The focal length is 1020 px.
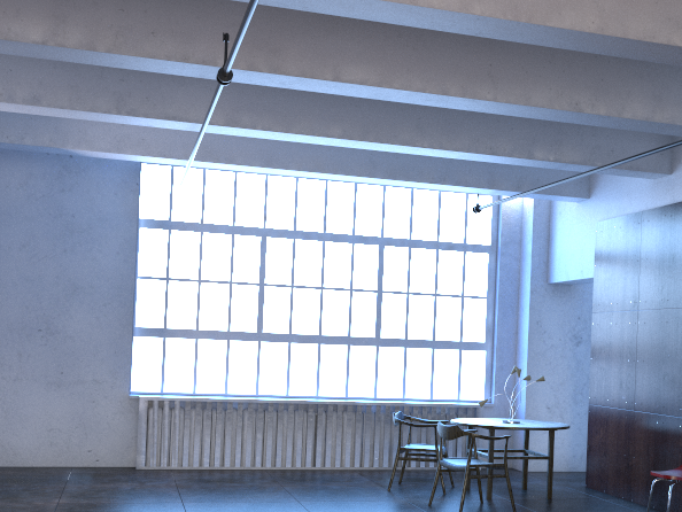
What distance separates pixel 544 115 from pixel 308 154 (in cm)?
395

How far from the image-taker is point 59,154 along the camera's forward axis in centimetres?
1258

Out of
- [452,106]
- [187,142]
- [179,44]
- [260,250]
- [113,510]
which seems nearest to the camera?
[179,44]

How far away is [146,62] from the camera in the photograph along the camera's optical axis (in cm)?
744

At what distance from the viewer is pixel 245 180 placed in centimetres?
1312

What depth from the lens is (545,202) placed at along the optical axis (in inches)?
526

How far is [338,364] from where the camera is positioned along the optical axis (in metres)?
13.2

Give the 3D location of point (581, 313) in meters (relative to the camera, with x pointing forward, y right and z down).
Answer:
(13.36, 3.21, 0.77)

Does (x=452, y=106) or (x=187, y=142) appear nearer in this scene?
(x=452, y=106)

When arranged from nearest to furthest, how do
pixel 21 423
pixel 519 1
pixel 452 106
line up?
pixel 519 1 < pixel 452 106 < pixel 21 423

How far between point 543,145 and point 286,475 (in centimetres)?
494

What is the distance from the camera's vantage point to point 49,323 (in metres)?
12.4

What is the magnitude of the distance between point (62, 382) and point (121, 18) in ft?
20.4

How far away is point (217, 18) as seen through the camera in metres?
7.44

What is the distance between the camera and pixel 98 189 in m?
12.6

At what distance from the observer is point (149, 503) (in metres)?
9.70

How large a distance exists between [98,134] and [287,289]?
3.19m

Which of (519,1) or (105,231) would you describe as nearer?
(519,1)

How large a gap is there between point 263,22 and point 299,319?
6.13m

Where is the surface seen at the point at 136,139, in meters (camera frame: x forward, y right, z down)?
(11.18, -2.13, -1.21)

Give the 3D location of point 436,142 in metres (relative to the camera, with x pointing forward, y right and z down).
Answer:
(9.79, 0.92, -1.08)

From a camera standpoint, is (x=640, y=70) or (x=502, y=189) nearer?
(x=640, y=70)

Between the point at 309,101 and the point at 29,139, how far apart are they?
321cm
